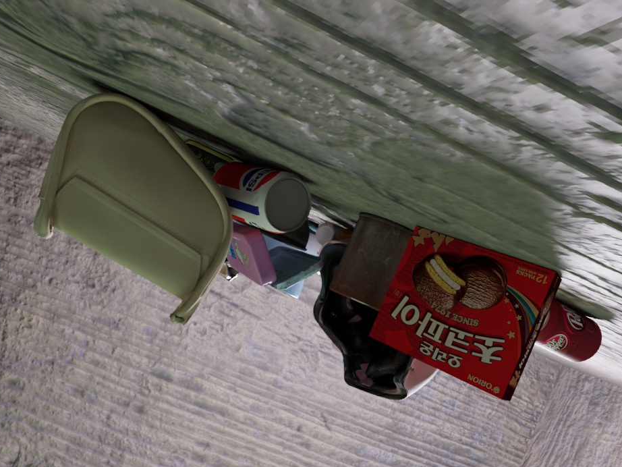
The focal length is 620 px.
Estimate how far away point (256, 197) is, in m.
0.699
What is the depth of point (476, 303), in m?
0.633
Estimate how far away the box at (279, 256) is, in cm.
87.9
